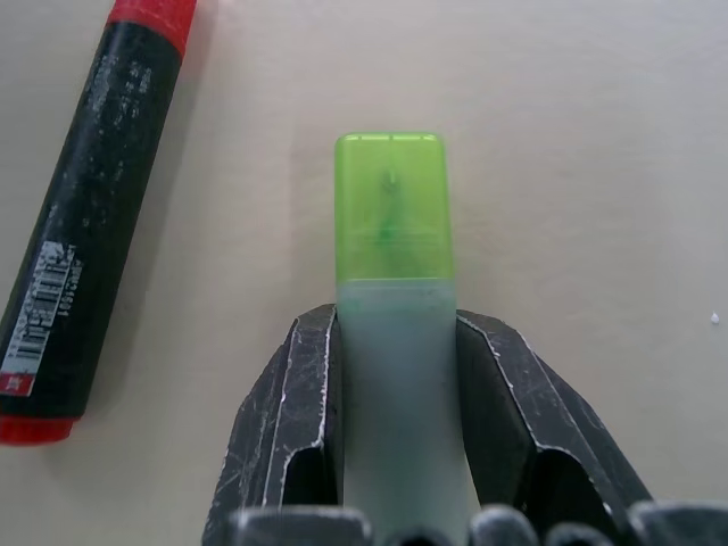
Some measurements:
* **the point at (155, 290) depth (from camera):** 0.10 m
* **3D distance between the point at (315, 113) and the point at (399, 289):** 0.06 m
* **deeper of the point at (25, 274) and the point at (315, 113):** The point at (315, 113)
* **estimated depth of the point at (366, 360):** 0.09 m
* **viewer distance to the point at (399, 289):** 0.09 m
